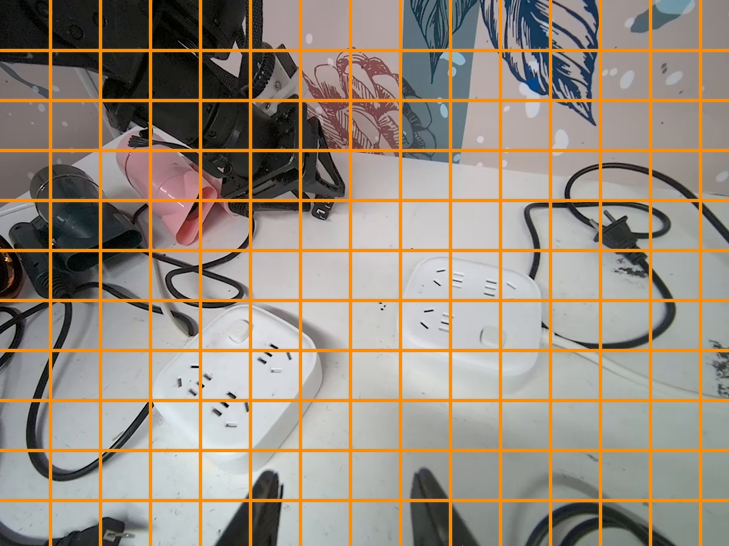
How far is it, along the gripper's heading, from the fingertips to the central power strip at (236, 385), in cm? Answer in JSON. {"estimate_cm": 11.6}
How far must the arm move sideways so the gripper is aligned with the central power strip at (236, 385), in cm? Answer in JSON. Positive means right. {"right_cm": -7.5}
